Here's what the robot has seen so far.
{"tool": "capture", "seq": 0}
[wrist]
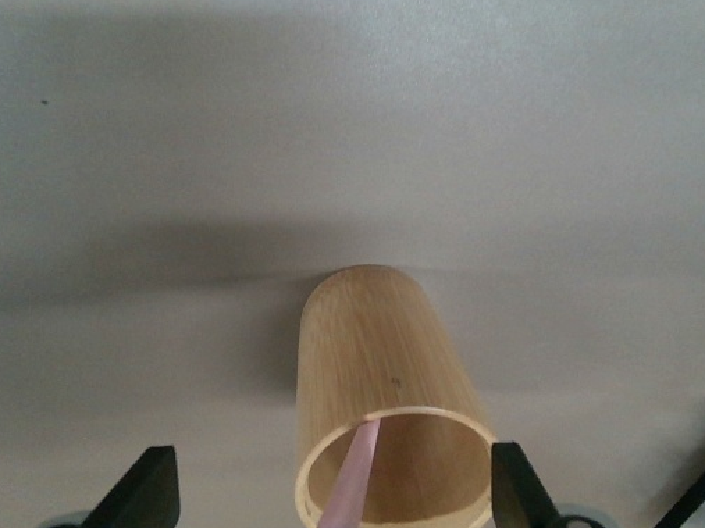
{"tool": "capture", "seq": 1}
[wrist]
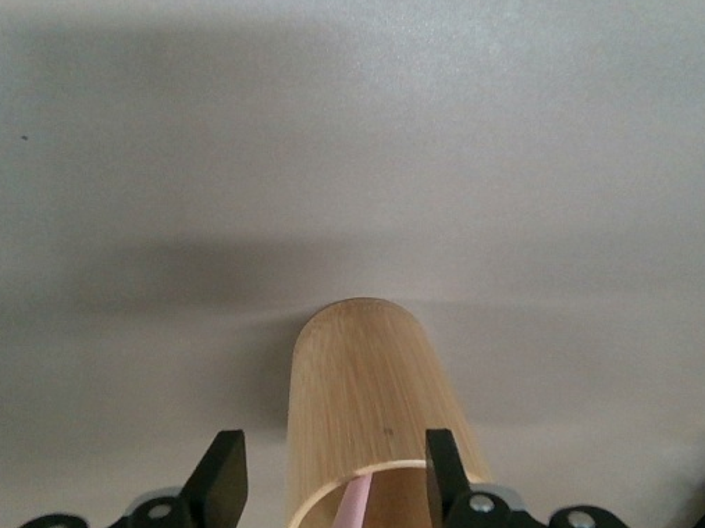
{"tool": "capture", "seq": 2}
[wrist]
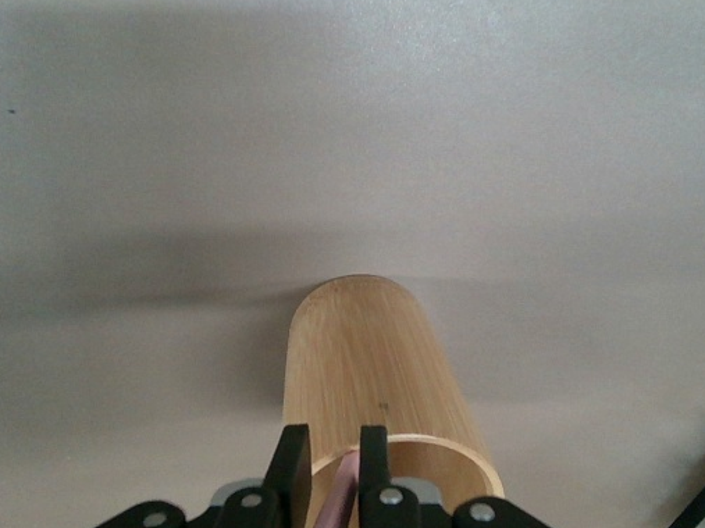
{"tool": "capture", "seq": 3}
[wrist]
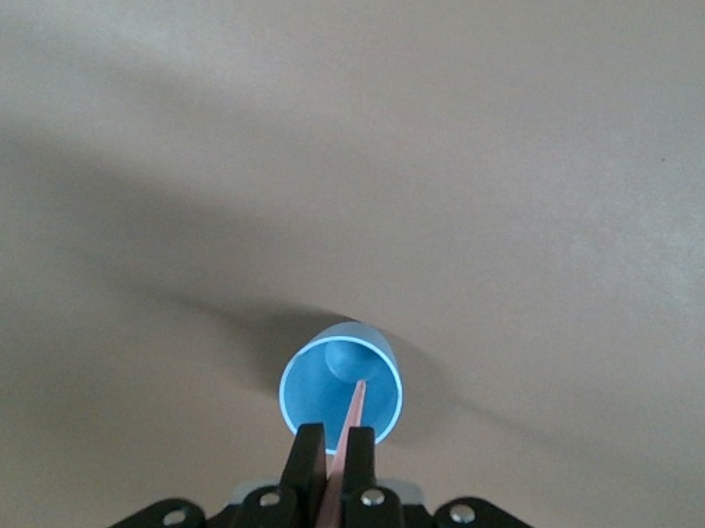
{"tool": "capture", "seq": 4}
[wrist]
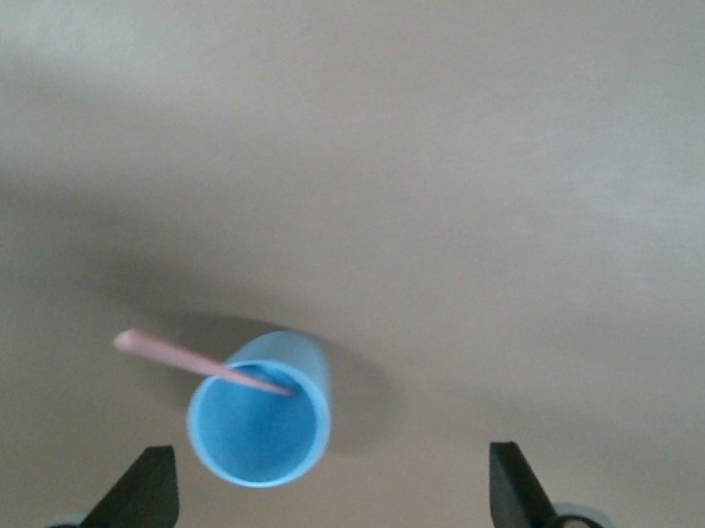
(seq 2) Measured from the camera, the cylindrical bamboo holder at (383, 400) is 19.7cm away.
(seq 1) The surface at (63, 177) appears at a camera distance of 26.0cm.
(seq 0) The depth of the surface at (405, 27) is 25.7cm.
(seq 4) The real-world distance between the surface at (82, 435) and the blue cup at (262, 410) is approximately 16.4cm.
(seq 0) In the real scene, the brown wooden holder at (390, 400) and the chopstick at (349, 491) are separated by 3.4cm, point to point.
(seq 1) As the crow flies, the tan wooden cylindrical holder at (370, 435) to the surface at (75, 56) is 20.7cm.
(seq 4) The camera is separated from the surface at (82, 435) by 43.0cm.
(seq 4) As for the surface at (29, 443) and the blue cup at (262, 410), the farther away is the surface at (29, 443).
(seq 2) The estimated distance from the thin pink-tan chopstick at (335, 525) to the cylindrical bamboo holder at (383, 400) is 6.9cm.
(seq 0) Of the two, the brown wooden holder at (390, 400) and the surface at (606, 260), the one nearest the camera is the brown wooden holder at (390, 400).
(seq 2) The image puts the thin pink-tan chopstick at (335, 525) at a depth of 13.1cm.
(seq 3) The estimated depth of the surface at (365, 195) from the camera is 43.7cm.
